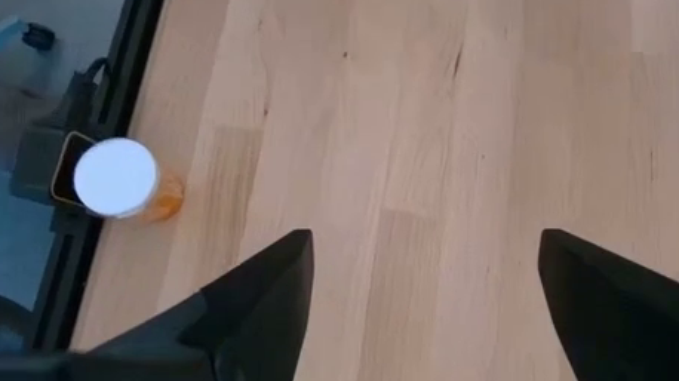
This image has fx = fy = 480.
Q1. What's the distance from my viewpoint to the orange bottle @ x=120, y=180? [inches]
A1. 11.3 in, roughly.

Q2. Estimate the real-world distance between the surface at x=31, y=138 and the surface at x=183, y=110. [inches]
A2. ~3.9 in

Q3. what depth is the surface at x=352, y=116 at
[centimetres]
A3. The camera is 36.5 cm from the surface at x=352, y=116.

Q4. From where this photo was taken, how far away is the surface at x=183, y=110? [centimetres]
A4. Maybe 36.7 cm.

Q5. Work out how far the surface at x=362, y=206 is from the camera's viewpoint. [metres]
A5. The camera is 0.353 m from the surface at x=362, y=206.

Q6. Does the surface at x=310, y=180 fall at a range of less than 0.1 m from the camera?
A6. no

